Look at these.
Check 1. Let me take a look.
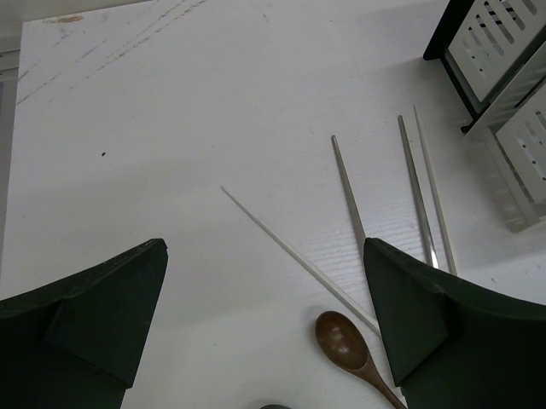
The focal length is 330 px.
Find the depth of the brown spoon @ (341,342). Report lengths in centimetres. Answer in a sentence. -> The camera is 24.9 centimeters from the brown spoon @ (341,342).
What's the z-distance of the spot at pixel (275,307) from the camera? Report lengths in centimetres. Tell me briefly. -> About 27.7 centimeters.
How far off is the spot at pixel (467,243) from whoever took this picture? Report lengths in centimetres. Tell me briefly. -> About 29.5 centimeters from the camera.
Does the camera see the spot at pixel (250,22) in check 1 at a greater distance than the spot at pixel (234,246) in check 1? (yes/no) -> Yes
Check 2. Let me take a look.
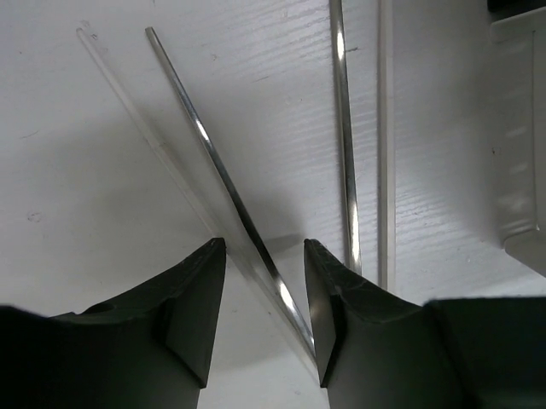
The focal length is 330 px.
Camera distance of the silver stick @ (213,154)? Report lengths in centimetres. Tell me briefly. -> Close to 14.2 centimeters.
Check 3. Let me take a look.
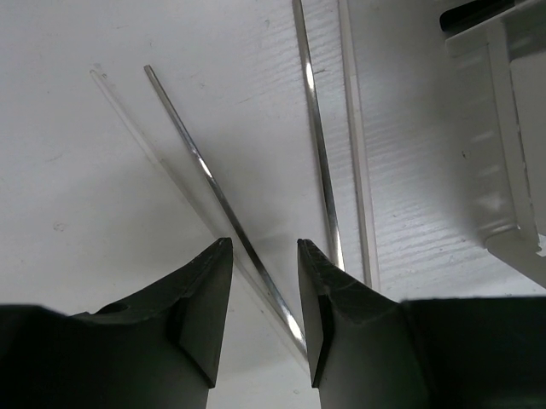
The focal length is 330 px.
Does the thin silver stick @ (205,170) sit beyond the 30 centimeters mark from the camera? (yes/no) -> No
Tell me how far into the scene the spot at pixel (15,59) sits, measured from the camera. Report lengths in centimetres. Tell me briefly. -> Roughly 15.1 centimeters.
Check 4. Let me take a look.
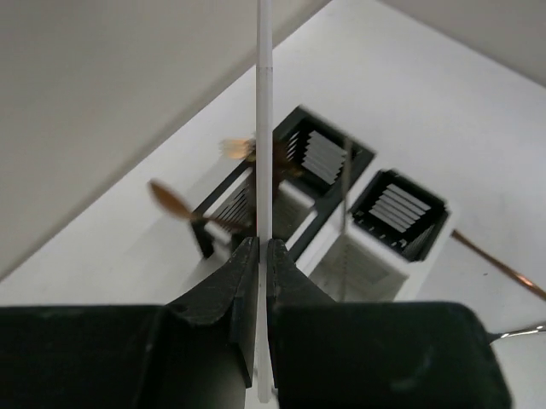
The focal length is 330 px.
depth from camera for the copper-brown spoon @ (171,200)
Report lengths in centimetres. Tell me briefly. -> Somewhere near 27.4 centimeters.
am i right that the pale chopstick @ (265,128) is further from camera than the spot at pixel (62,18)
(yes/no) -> No
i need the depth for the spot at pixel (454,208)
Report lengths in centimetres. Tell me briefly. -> Somewhere near 34.8 centimeters.
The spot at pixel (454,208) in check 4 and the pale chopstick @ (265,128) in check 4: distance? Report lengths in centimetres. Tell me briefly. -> Roughly 29.6 centimeters in a straight line.
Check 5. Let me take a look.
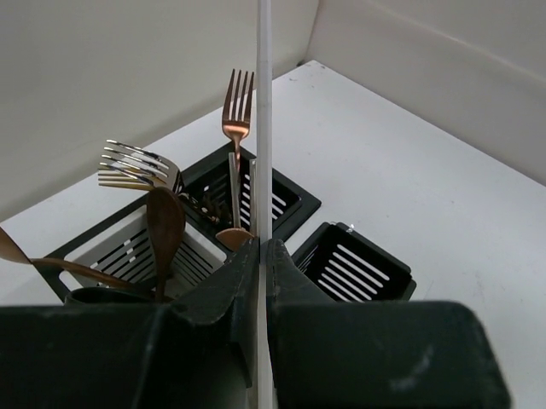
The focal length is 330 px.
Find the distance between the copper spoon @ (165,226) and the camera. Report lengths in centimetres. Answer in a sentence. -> I'd estimate 23.9 centimeters.
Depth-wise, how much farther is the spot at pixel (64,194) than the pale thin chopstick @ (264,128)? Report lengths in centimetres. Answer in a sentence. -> The gap is 25.7 centimeters.
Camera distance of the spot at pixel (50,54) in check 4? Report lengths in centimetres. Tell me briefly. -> Roughly 29.9 centimeters.
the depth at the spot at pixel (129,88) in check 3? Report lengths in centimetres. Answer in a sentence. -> The spot at pixel (129,88) in check 3 sits about 15.4 centimeters away.
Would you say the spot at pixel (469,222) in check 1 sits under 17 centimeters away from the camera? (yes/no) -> No
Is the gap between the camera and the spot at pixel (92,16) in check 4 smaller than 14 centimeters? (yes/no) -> No
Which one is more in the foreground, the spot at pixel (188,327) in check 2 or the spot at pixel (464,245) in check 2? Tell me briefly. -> The spot at pixel (188,327) in check 2, it seems.
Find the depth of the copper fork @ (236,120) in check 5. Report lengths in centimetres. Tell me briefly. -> About 30.3 centimeters from the camera.
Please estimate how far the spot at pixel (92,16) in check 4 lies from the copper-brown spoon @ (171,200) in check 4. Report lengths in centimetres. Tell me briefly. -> 19.8 centimeters or so.
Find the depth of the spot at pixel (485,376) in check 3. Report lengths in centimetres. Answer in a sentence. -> Its depth is about 2.9 centimeters.
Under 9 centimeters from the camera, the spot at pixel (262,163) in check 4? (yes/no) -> No
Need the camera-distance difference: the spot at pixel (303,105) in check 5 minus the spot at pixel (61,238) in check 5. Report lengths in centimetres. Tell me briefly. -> Roughly 24.4 centimeters.
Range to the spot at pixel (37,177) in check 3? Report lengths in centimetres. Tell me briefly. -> Roughly 16.7 centimeters from the viewpoint.
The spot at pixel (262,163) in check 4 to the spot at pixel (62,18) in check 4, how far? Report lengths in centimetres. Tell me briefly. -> Just about 28.4 centimeters.
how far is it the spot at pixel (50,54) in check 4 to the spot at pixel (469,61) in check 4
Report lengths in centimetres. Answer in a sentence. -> That's roughly 68.8 centimeters.
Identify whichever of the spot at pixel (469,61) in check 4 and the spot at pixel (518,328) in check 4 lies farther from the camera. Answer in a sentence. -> The spot at pixel (469,61) in check 4 lies farther out.
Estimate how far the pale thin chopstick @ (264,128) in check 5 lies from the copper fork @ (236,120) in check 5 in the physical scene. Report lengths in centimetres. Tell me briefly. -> Looks like 17.2 centimeters.
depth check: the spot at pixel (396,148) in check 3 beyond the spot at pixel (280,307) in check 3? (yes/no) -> No
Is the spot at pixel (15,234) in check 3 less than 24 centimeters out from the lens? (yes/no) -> Yes
